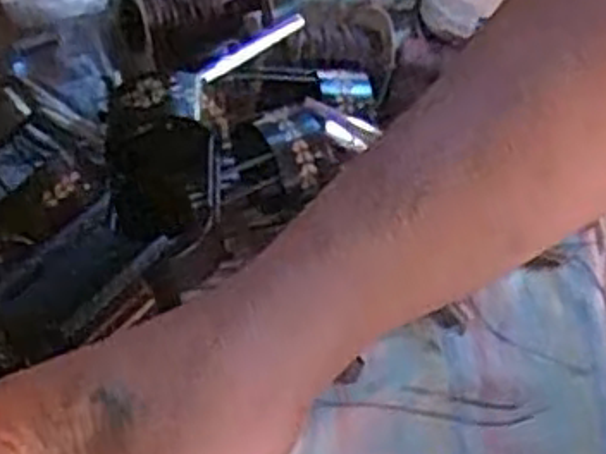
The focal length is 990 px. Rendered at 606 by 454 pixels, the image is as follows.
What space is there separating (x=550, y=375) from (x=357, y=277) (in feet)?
1.122

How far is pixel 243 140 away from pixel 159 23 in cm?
11.5

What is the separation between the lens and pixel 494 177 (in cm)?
30.8

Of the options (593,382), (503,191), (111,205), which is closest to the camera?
(503,191)

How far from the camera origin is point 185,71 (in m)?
0.562

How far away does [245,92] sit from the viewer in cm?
59.2

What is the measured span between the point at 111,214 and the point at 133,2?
0.161 meters

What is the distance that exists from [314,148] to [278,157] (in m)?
0.022

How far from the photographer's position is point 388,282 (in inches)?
11.58

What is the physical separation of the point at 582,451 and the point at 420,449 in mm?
92

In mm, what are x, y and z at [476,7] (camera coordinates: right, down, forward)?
(115, -148, 685)

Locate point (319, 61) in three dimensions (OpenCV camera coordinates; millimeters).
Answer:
(10, -105, 634)

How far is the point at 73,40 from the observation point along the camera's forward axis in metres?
0.610

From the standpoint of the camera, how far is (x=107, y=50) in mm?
624

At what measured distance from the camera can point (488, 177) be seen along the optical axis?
306 millimetres

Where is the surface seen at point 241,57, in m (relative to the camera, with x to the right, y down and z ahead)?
(-0.037, -0.102, 0.597)

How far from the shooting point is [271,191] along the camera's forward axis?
0.568 m

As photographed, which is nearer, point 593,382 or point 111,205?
point 111,205

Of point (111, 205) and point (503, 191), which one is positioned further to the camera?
point (111, 205)

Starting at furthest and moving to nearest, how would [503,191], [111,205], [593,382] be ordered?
[593,382]
[111,205]
[503,191]

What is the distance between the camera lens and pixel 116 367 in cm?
26.2

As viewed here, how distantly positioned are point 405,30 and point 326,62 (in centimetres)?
13.0
